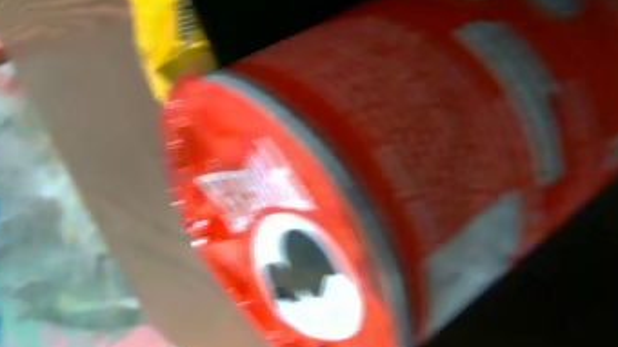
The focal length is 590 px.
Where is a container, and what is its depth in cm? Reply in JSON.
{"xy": [393, 149], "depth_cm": 9.4}
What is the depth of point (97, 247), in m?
1.115
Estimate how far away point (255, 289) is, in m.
0.125
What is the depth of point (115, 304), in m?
1.157
